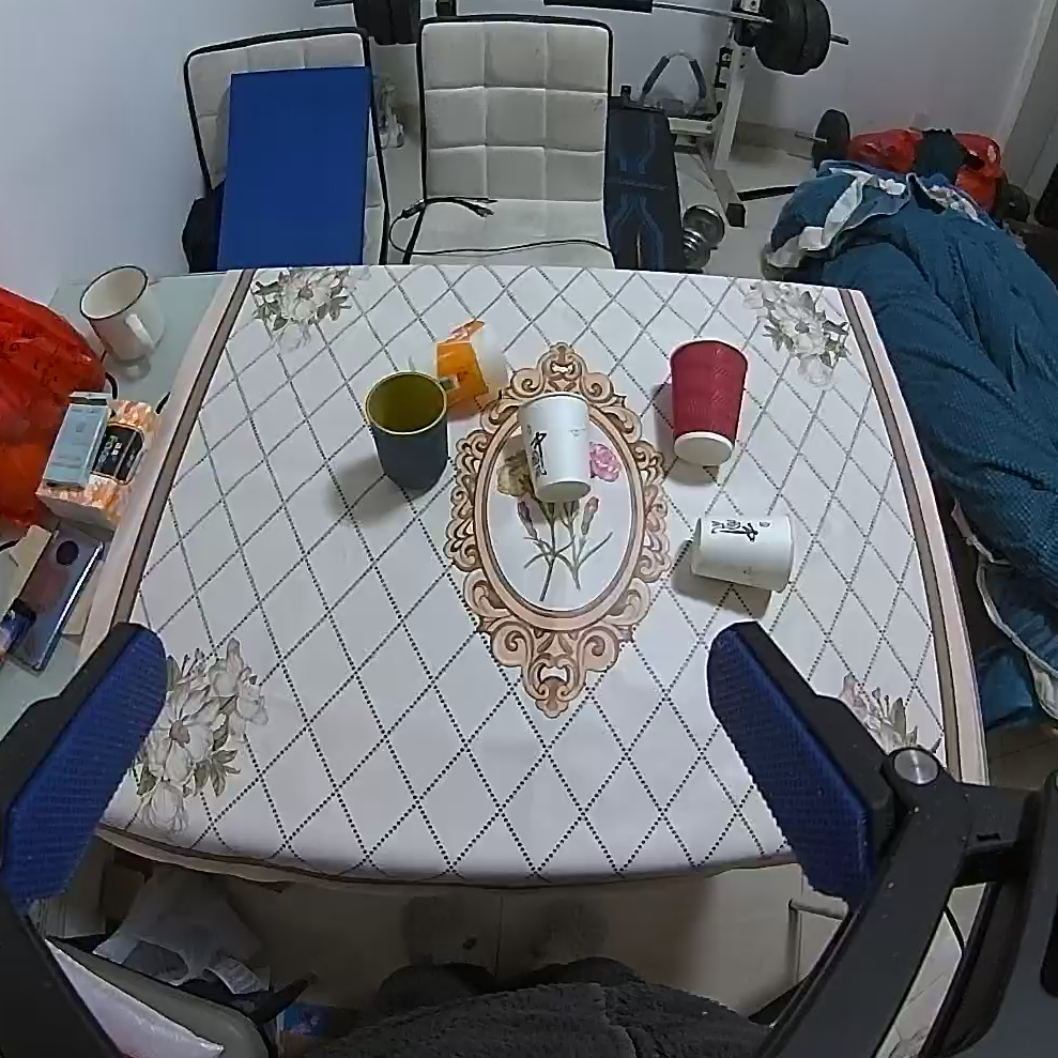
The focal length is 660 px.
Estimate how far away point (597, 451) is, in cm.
66.5
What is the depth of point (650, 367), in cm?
72.5
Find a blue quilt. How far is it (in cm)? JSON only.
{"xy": [993, 347], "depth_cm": 117.3}
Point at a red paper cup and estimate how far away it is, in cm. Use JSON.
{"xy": [707, 370], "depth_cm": 63.0}
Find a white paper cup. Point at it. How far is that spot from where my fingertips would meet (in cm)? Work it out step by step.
Where the fingertips would meet: at (433, 606), depth ≈ 13.1 cm
White paper cup: at (552, 424), depth ≈ 61.3 cm
Forward = object depth - fingertip depth = 61.3 - 13.1 = 48.2 cm
Right of the fingertips ≈ 11.1 cm
Down from the fingertips ≈ -4.5 cm
Distance = √(forward² + right² + down²) = √(48.2² + 11.1² + (-4.5)²) = 49.7 cm
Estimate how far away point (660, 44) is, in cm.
197.6
